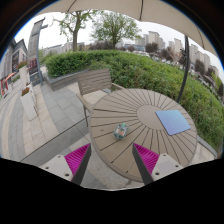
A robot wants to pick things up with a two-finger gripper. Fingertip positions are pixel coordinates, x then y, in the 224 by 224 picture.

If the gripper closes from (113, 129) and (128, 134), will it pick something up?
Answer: Yes

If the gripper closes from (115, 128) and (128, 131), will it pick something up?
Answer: Yes

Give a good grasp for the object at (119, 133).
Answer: [[113, 128], [128, 133]]

